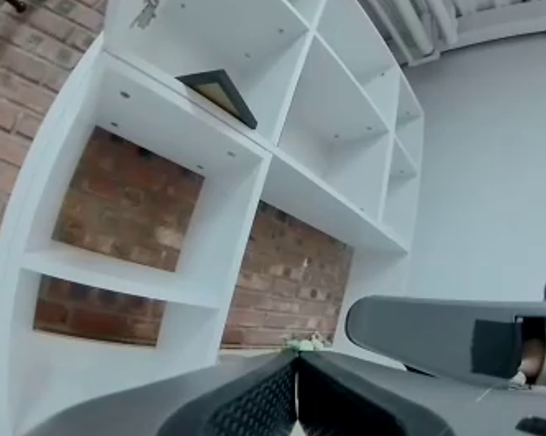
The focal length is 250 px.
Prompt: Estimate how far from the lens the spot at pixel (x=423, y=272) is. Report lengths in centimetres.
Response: 102.6cm.

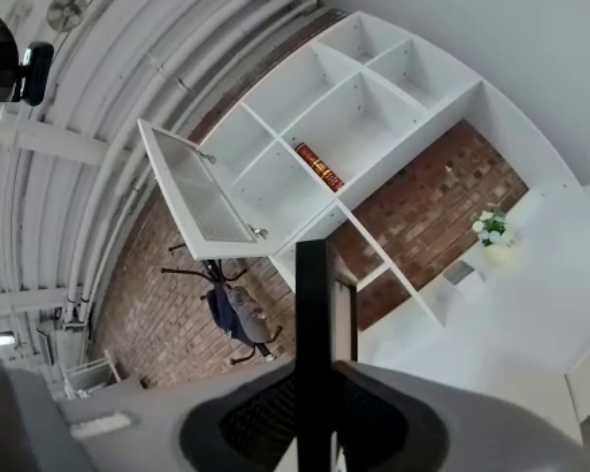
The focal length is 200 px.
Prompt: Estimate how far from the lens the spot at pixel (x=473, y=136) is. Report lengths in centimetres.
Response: 70.3cm.

